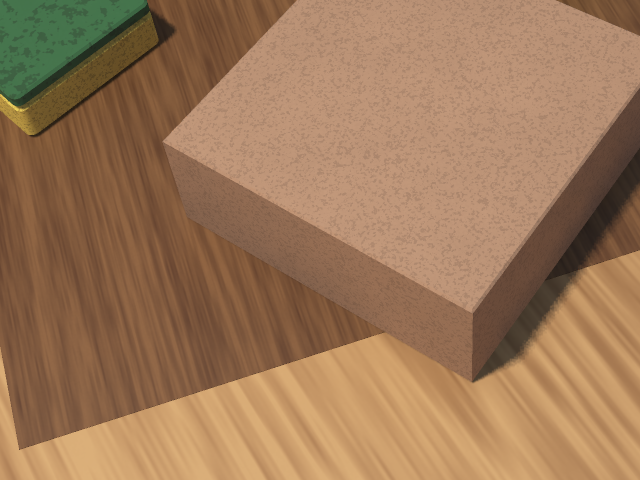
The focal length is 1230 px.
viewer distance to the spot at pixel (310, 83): 41.2 cm.
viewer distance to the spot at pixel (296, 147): 39.8 cm.
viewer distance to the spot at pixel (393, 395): 39.6 cm.
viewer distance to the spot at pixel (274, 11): 49.5 cm.
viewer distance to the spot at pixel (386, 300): 38.9 cm.
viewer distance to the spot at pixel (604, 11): 47.8 cm.
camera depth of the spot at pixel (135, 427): 39.9 cm.
